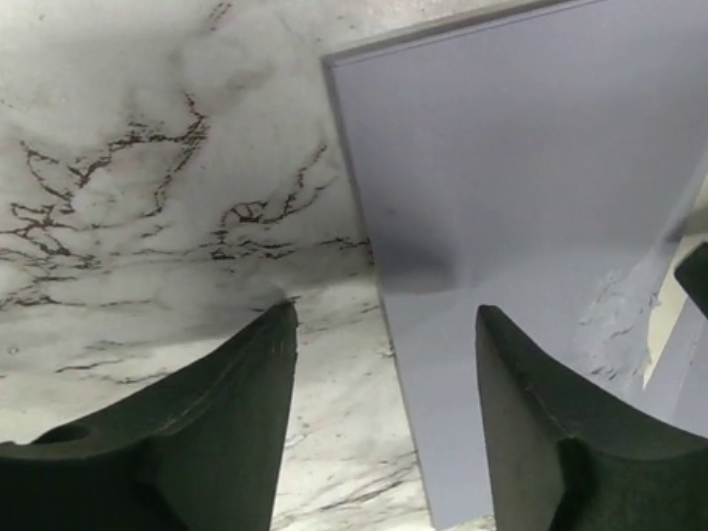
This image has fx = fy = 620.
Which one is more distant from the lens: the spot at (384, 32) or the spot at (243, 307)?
the spot at (243, 307)

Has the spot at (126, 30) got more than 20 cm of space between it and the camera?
no

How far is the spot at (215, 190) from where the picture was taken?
12.5 cm

